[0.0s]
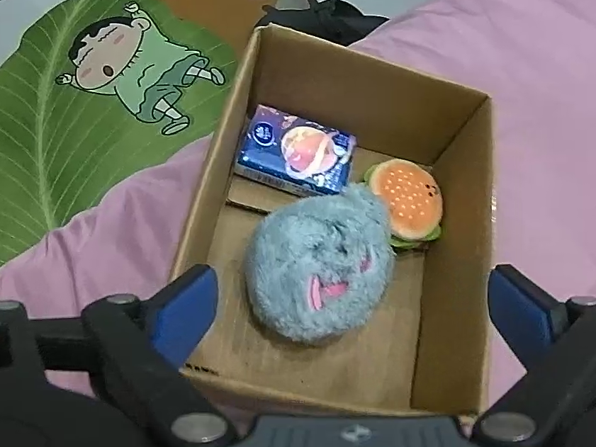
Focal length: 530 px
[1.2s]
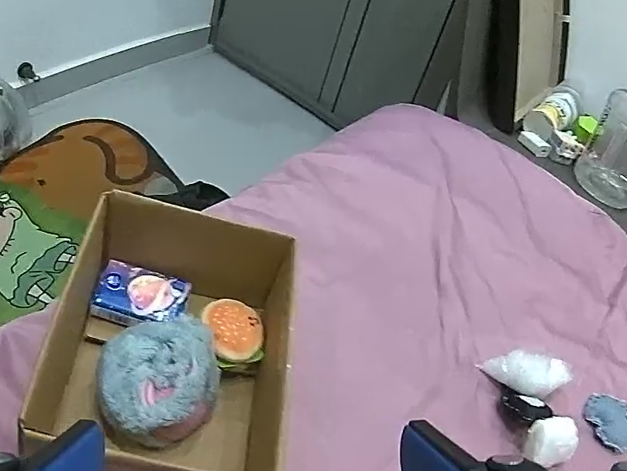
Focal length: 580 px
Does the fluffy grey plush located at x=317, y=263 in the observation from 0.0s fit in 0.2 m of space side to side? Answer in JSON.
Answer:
{"value": true}
